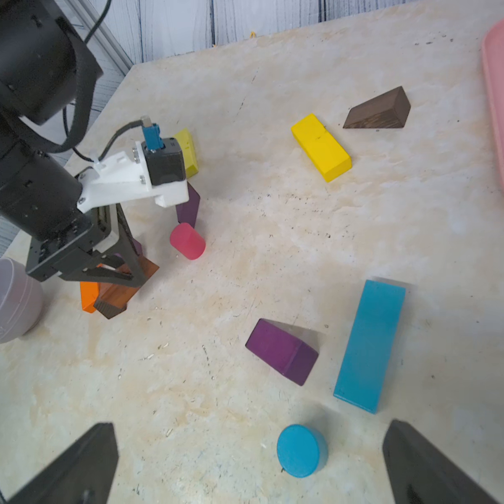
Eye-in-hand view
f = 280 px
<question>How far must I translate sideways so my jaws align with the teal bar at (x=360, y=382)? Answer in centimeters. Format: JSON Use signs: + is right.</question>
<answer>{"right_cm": 8}</answer>
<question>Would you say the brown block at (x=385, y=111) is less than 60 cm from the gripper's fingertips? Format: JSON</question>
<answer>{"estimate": true}</answer>
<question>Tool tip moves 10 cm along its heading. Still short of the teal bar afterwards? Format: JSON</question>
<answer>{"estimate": false}</answer>
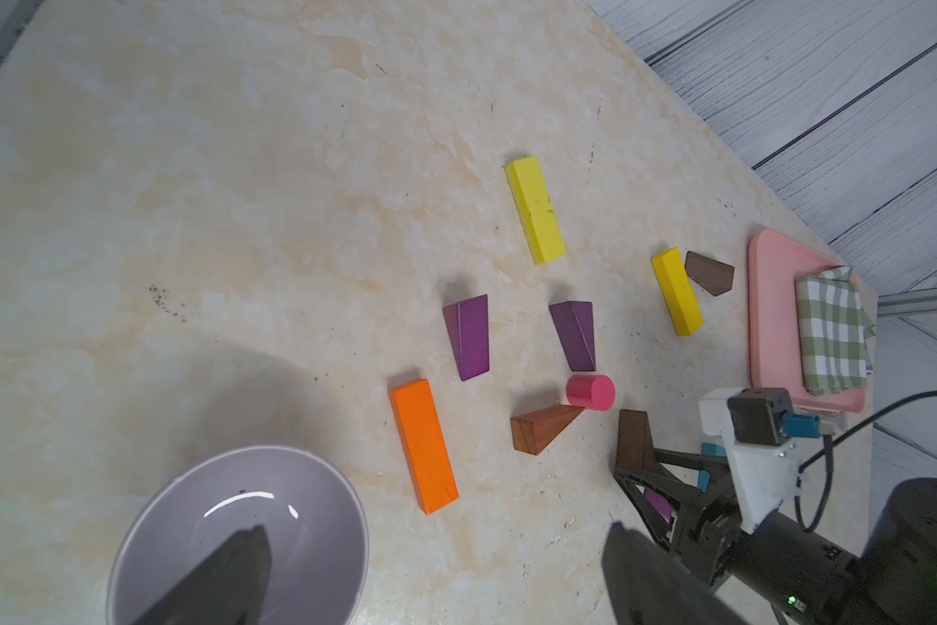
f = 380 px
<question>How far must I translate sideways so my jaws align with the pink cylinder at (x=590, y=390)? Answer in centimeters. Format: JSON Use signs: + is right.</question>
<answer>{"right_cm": 14}</answer>
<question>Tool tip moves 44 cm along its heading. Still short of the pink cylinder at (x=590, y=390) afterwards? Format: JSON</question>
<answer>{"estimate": false}</answer>
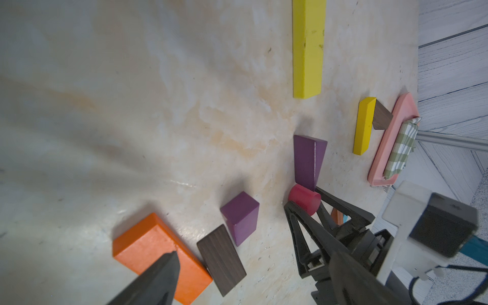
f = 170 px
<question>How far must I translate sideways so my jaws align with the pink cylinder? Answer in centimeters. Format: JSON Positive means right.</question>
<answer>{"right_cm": 7}</answer>
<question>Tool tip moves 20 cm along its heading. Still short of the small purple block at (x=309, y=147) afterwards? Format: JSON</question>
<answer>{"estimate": false}</answer>
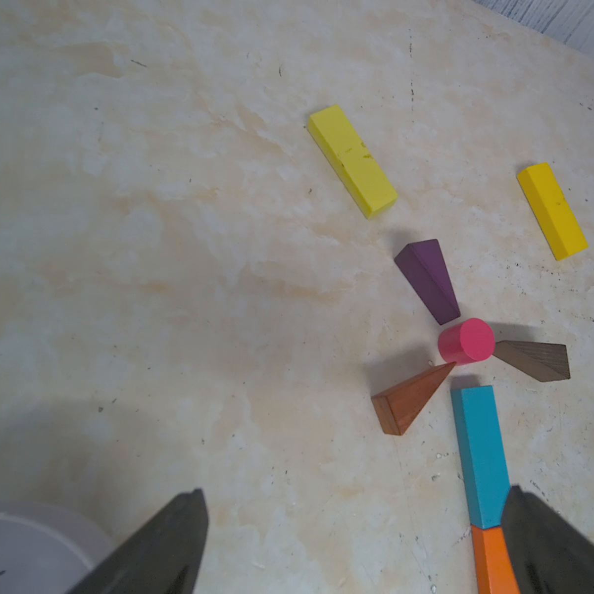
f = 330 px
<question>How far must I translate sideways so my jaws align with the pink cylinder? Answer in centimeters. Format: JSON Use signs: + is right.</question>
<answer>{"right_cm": 9}</answer>
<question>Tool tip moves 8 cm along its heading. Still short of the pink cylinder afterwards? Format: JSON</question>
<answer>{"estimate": true}</answer>
